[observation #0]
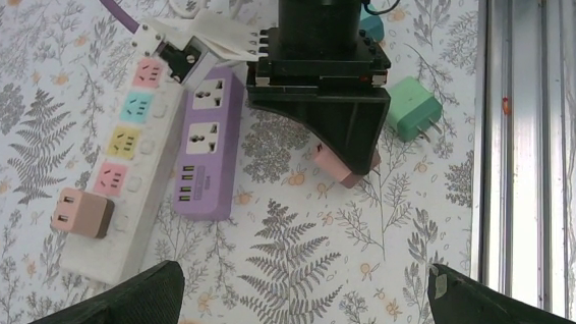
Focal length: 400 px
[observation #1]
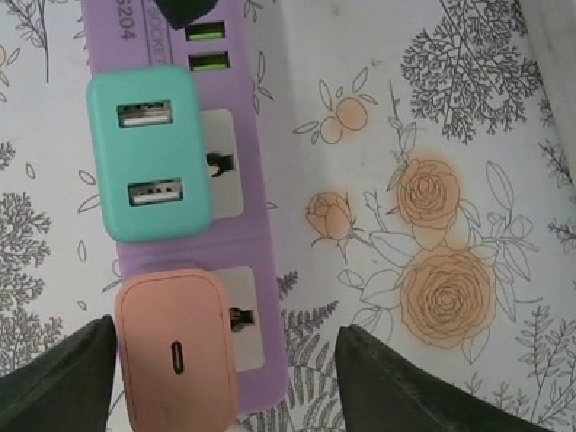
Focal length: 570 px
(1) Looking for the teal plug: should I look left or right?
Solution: left
